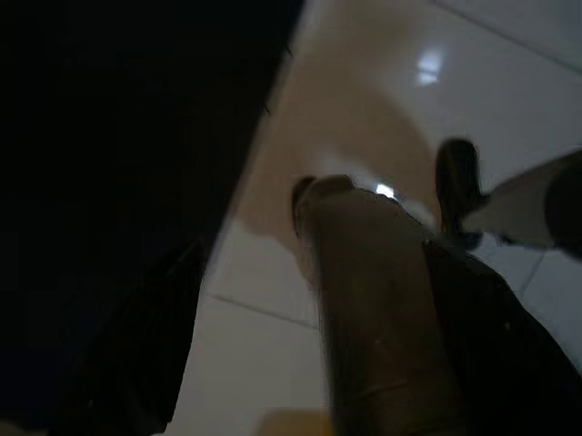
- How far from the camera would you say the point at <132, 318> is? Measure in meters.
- 0.075 m.
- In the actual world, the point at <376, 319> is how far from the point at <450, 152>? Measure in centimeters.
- 51.8 cm.
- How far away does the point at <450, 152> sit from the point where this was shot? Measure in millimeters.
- 559 mm.
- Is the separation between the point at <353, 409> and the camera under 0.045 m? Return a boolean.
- False
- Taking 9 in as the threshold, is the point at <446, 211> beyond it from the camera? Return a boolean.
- True
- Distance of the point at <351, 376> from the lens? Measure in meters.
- 0.102 m.
